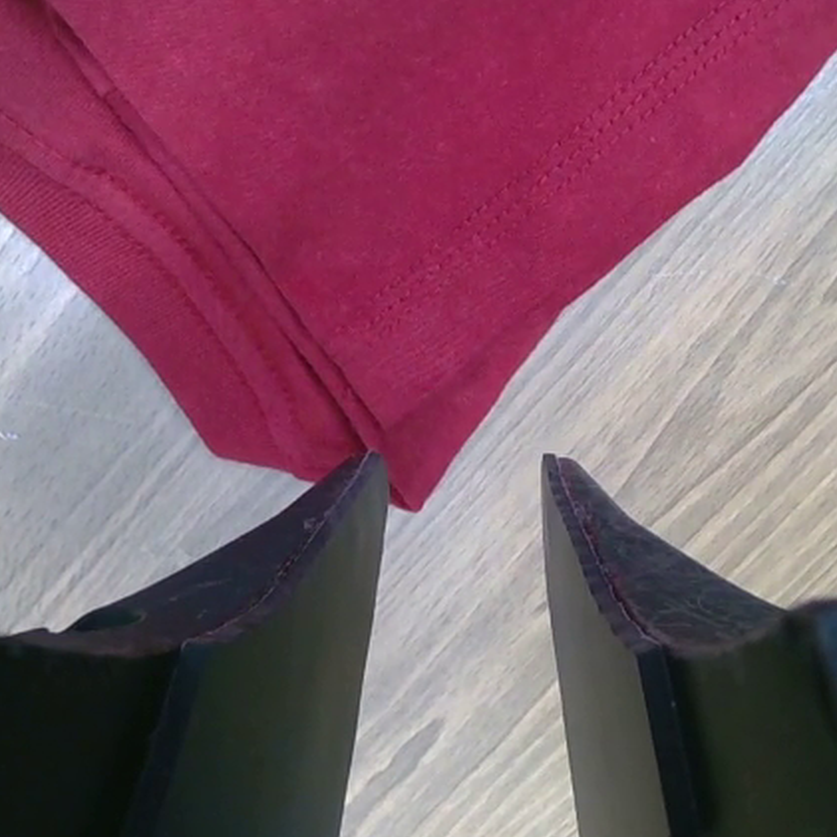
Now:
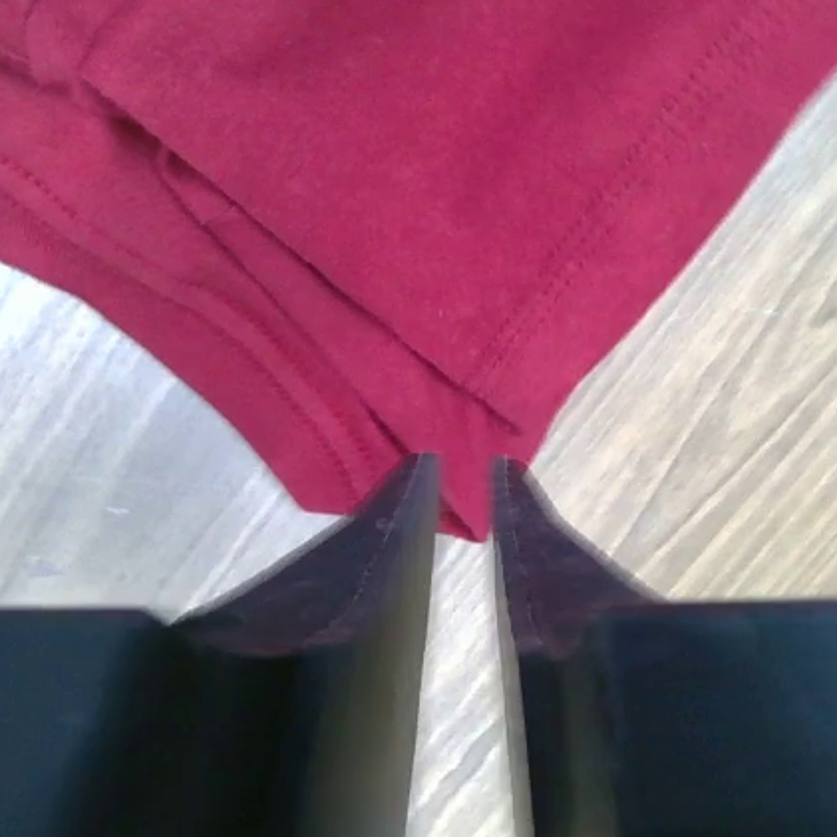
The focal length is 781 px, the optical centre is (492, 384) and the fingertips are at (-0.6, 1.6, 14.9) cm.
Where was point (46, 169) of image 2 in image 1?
out of view
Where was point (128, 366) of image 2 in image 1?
[22, 267]
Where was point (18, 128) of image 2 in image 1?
out of view
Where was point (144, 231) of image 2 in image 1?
[31, 97]
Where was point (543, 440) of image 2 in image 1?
[498, 405]
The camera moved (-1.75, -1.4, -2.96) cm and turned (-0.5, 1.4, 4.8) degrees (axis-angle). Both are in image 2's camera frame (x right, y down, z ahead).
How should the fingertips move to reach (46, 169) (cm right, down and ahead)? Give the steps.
Same point in image 1: out of view, so can't triangulate
Depth ~ 16.9 cm
Right of the camera ~ -9.8 cm
Down from the camera ~ -4.7 cm
Offset = (right, down, depth) - fingertips = (-9.8, -4.7, 16.9) - (-0.6, 1.6, 14.9) = (-9.2, -6.3, 2.0) cm
Between the fingers? no
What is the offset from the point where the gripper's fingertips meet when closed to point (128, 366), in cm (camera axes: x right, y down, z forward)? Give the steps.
Same point in image 1: (22, 267)
Lens distortion: small
Corrected for the turn = (22, 267) rotated by (0.5, -1.4, -4.8) degrees = (-14, 299)
Parallax in x = -14 - 128 = -142 px
Pixels from centre = -14 - 492 = -506 px
Depth = (focal length * move right - pixels from centre * move ahead) / parallax = (781 * (-1.75) - (-506) * (-2.96)) / (-142) = (-1366.75 - 1497.76) / (-142) = -2864.51 / (-142) = 20.2 cm
Right of the camera = (x - centre x) * depth / focal length = (128 - 492) * 20.2 / 781 = -9.4 cm
Down from the camera = (y - centre y) * depth / focal length = (366 - 384) * 20.2 / 781 = -0.5 cm
Offset = (right, down, depth) - fingertips = (-9.4, -0.5, 20.2) - (-0.6, 1.6, 14.9) = (-8.8, -2.1, 5.3) cm
Between the fingers? no
